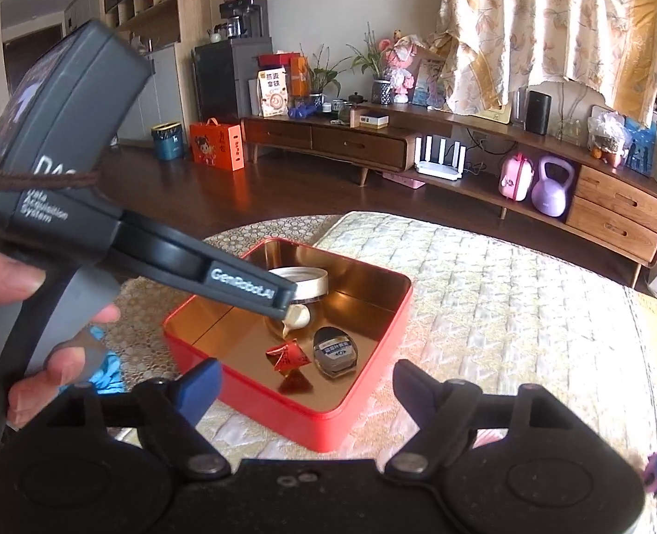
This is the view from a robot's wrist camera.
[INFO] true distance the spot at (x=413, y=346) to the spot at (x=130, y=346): 31.5 cm
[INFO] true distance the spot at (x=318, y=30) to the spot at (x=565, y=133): 155.1 cm
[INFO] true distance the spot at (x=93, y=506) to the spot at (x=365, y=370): 22.5 cm
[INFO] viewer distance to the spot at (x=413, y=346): 34.4 cm
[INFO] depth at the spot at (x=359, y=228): 52.0 cm
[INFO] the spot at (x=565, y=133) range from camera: 133.2 cm
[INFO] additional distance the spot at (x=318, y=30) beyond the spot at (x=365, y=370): 155.8 cm
